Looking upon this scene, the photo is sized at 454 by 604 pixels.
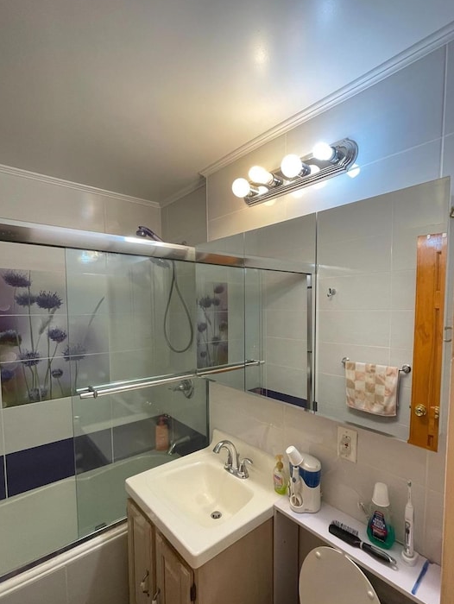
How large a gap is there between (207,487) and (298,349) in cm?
91

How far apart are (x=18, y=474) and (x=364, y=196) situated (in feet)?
7.74

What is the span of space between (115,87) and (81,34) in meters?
0.19

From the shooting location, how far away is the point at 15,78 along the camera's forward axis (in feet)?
3.66

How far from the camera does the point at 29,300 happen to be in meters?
1.88

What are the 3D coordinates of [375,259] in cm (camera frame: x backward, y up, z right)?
(-97, 14, 51)

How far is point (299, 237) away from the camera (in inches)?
47.8

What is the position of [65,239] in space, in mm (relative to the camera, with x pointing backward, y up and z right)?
(-1131, 218, -584)

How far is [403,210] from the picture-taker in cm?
90

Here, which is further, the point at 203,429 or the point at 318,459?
the point at 203,429

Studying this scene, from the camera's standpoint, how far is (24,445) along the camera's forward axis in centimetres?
178

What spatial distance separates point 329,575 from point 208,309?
50.9 inches

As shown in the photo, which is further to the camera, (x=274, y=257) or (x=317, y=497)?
(x=274, y=257)

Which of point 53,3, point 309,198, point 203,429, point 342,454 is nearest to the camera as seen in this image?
point 53,3

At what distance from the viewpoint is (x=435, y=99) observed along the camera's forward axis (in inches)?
34.3

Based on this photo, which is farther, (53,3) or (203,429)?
(203,429)

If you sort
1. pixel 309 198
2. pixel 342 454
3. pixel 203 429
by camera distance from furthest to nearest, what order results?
1. pixel 203 429
2. pixel 309 198
3. pixel 342 454

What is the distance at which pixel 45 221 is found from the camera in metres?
1.90

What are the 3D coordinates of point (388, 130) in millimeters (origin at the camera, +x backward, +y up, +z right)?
(-980, 559, 540)

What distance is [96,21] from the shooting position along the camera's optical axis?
900mm

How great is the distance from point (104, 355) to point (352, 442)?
1517mm

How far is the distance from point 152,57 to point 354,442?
1.45 metres

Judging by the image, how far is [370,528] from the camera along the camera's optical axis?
0.90 metres
